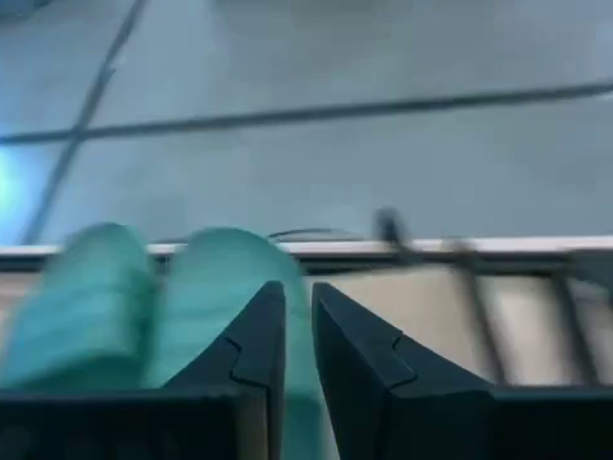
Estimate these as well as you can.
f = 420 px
distance camera the surface at column 468, row 99
Give it in m. A rough figure will do.
1.7
How much farther off is the surface at column 81, row 27 than the surface at column 451, row 187, in m? A rough figure will do.
0.9
Which is further into the scene, the surface at column 473, row 308 or the surface at column 484, row 78?
surface at column 484, row 78
